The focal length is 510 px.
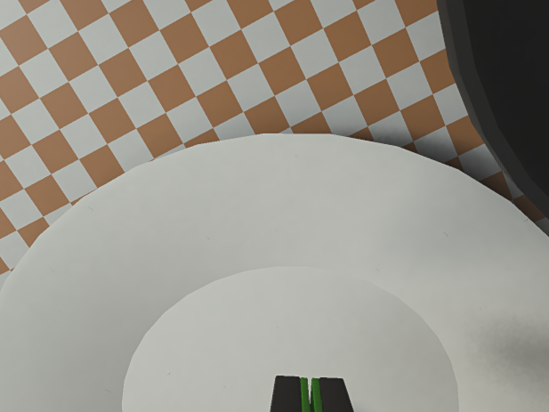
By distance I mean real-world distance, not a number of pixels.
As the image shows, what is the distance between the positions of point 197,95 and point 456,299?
4.01 inches

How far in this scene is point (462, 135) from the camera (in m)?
0.15

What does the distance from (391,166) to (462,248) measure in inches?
1.37

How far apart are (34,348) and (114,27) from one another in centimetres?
10.2

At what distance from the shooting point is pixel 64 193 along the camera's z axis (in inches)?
6.30

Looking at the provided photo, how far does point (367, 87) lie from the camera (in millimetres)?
149

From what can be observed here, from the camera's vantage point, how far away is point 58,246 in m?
0.15

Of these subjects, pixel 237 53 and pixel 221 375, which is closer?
pixel 237 53

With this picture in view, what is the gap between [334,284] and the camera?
0.17m

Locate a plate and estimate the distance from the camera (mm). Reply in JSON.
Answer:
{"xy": [291, 291], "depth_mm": 166}

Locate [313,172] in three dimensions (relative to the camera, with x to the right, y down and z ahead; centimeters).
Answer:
(1.1, -0.9, 14.3)

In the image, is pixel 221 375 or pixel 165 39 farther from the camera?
pixel 221 375

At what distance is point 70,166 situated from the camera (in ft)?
0.52

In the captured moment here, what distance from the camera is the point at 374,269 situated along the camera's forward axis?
0.16 m

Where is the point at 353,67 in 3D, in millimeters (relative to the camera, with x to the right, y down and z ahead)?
(23, -40, 148)

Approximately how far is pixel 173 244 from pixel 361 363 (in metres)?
0.08

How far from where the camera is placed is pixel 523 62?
0.14 m
